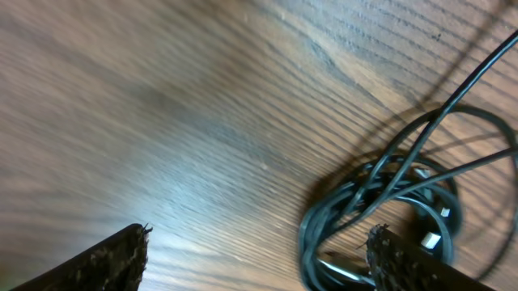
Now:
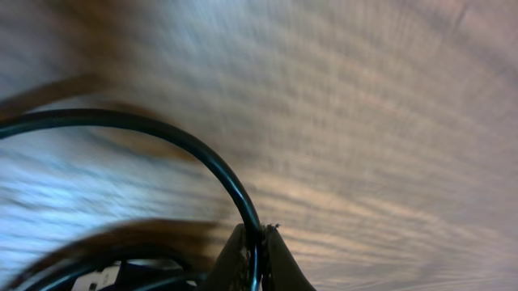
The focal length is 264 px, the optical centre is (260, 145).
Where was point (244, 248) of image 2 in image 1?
on the gripper
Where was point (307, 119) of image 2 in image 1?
out of view
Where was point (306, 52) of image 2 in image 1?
out of view
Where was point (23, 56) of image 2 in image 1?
[410, 60]
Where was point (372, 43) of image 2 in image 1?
out of view
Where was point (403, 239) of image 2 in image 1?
out of view
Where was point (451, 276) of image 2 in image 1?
out of view
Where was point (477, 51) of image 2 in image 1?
out of view
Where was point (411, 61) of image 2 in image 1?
out of view
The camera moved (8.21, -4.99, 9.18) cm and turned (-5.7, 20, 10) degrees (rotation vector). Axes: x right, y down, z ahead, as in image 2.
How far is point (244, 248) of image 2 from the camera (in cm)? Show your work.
Match in image 1: it moves with the camera, so can't triangulate
Depth ≈ 7.5 cm
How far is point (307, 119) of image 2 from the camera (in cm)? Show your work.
Match in image 1: out of view, so can't triangulate
Depth ≈ 11.7 cm
